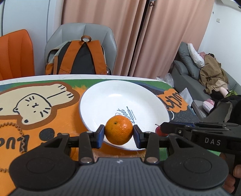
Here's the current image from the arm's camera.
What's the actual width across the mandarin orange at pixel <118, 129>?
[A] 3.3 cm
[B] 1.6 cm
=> A
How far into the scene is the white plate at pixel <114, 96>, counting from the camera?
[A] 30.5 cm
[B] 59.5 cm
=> A
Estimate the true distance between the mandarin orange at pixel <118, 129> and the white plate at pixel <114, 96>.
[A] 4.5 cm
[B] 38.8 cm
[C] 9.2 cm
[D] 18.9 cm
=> D
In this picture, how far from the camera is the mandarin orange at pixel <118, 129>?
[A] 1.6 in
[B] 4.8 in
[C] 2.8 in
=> B
